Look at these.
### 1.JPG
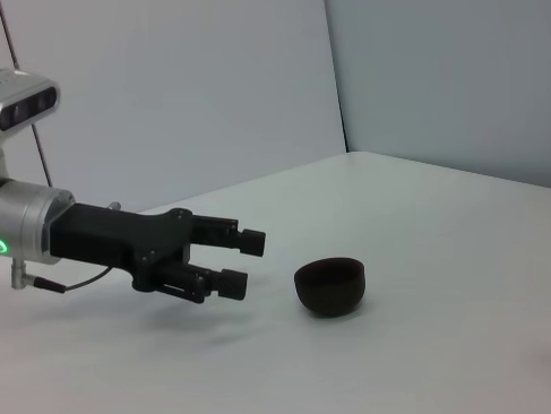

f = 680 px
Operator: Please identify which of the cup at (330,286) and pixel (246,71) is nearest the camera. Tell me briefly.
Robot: It looks like the cup at (330,286) is nearer.
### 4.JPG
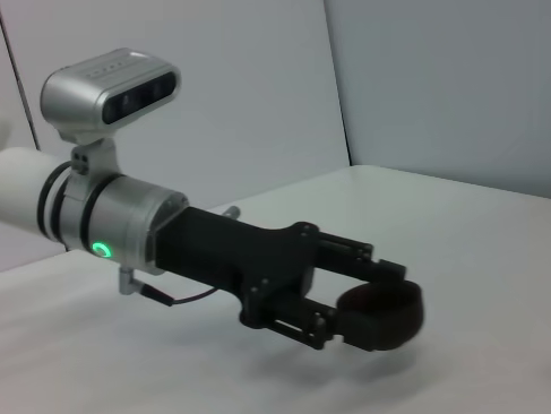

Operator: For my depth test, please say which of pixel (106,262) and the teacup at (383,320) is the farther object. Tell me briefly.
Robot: Pixel (106,262), it's more distant.
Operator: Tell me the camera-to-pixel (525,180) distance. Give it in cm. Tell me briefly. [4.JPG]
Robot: 72.0 cm.
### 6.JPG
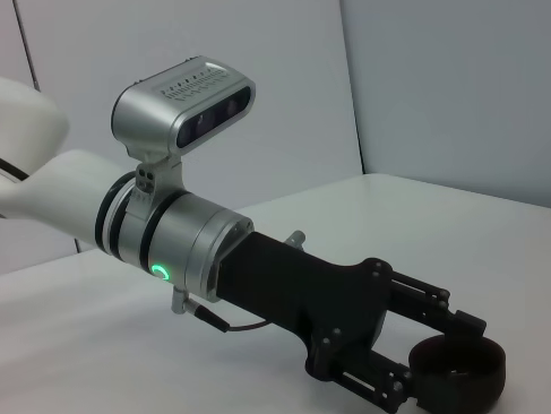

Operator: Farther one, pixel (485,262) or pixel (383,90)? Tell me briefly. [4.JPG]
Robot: That would be pixel (383,90).
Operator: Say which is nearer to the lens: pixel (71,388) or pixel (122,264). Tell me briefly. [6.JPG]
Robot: Pixel (71,388), by the look of it.
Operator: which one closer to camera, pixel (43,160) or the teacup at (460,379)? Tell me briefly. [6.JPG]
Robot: The teacup at (460,379), it seems.
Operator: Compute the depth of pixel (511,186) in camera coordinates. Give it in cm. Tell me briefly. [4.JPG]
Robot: Maybe 73.8 cm.
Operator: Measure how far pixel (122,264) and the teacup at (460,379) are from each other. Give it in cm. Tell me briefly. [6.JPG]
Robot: Around 47.2 cm.
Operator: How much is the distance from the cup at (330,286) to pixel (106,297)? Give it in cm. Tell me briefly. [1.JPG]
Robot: Just about 22.7 cm.
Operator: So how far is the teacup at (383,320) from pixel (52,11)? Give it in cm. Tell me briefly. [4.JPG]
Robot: 56.6 cm or so.
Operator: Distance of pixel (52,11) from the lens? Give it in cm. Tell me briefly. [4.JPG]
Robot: It's about 76.4 cm away.
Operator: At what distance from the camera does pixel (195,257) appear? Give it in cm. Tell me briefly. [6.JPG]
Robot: Around 39.6 cm.
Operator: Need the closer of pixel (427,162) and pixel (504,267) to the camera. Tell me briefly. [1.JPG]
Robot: That's pixel (504,267).
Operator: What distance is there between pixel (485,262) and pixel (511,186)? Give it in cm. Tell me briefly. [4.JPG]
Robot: They're about 21.5 cm apart.
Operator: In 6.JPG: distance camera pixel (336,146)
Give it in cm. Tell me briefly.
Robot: 94.5 cm.
